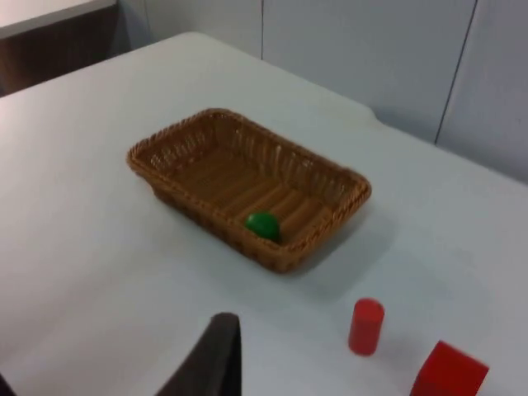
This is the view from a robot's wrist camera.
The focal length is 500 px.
(1) closer one? the ball / the cylinder
Solution: The cylinder.
(2) Quick check: width of the cylinder, in mm?
Solution: 29 mm.
(3) Along the viewing direction, how far away is the basket, in mm?
Solution: 590 mm.
